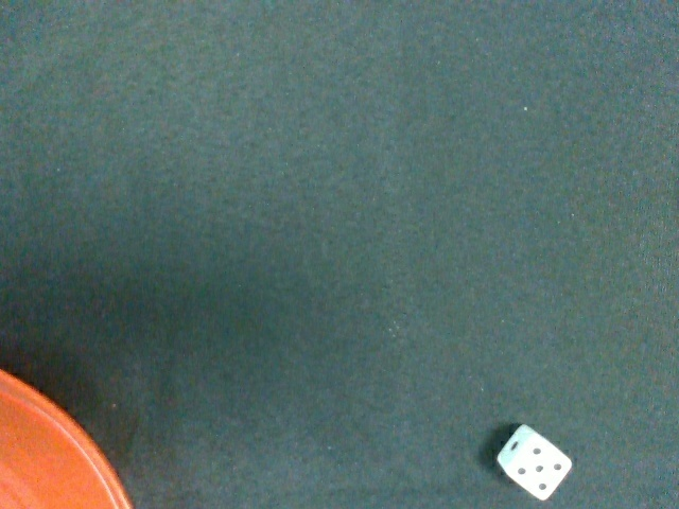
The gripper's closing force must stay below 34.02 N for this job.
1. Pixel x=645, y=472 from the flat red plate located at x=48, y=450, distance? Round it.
21 cm
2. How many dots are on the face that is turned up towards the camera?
The face turned up towards the camera shows five dots.
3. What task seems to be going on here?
possibly picking up a small object
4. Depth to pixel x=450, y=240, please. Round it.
23 cm
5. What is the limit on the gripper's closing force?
34.02 N
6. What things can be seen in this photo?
a white die and part of a round orange-red object on a dark surface
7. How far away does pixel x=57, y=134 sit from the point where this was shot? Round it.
23 cm
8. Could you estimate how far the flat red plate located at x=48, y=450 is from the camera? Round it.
23 cm
